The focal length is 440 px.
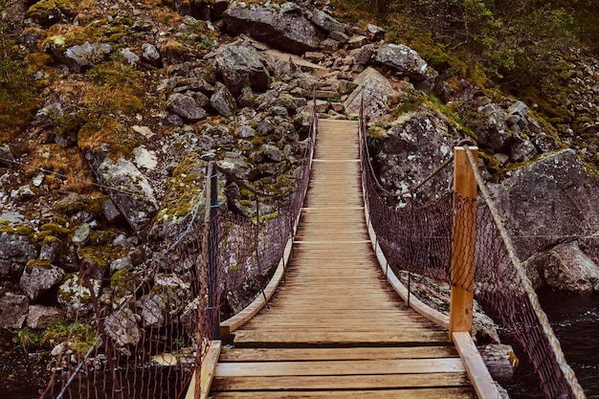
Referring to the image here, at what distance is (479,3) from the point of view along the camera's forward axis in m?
13.9

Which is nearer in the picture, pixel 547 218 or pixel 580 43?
pixel 547 218

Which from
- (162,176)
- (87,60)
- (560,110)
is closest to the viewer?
(162,176)

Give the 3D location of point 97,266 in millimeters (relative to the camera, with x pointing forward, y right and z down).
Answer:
(8391, -3830, 1268)

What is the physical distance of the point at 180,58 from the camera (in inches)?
498

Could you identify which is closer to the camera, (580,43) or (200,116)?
(200,116)

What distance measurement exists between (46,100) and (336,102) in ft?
26.0

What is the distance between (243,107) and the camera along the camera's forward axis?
12.2 m

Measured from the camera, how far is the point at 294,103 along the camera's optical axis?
12.6m

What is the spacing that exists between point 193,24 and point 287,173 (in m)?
6.81

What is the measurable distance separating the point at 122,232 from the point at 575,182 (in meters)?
11.1

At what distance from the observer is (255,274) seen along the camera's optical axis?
7547mm

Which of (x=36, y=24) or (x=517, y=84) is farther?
(x=517, y=84)

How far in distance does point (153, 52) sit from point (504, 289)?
12.0m

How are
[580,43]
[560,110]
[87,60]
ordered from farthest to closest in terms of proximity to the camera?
[580,43]
[560,110]
[87,60]

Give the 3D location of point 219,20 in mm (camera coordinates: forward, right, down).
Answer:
(15367, -2769, -6202)

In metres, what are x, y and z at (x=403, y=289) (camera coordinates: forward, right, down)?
(4.53, 1.06, 0.92)

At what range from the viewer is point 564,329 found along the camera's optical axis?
8.62m

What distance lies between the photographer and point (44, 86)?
11305mm

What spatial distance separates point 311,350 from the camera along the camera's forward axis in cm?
326

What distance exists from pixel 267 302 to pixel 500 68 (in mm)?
14845

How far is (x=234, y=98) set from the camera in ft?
40.6

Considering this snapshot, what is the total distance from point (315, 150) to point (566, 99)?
1000 centimetres
